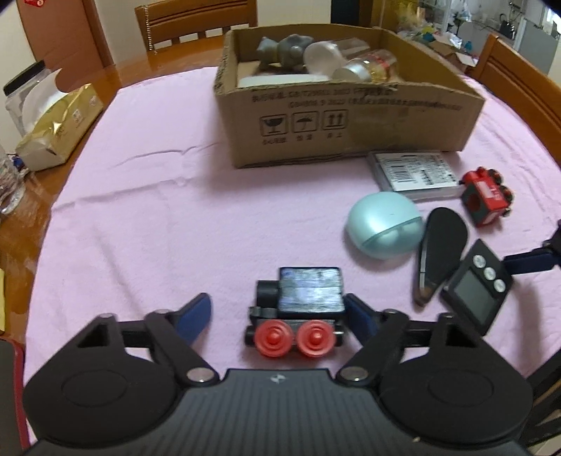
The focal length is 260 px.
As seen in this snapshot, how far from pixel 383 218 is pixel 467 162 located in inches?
6.67

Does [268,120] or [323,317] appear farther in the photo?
[268,120]

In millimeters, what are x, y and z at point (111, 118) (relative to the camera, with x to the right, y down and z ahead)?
(-242, -171, 295)

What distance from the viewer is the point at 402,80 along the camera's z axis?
0.294 m

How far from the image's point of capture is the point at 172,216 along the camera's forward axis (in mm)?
196

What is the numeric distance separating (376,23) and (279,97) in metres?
3.929

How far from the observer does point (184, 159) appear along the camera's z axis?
0.230 m

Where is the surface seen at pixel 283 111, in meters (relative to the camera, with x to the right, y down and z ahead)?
(0.004, -0.091, 0.175)

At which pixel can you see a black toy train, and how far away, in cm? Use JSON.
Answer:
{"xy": [305, 291], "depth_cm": 13.1}

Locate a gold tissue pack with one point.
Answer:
[56, 133]

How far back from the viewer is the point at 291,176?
213mm

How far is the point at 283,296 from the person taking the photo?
0.130 metres

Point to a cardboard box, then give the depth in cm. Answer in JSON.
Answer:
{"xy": [350, 122], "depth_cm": 18.9}

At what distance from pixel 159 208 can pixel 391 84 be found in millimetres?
209

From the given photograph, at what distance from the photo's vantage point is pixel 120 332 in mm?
80

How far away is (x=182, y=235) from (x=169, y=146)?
115 millimetres

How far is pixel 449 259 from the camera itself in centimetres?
15.6

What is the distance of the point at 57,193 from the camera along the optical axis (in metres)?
0.225

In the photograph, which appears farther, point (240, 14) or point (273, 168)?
point (240, 14)

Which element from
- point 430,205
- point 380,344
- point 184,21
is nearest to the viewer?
point 380,344
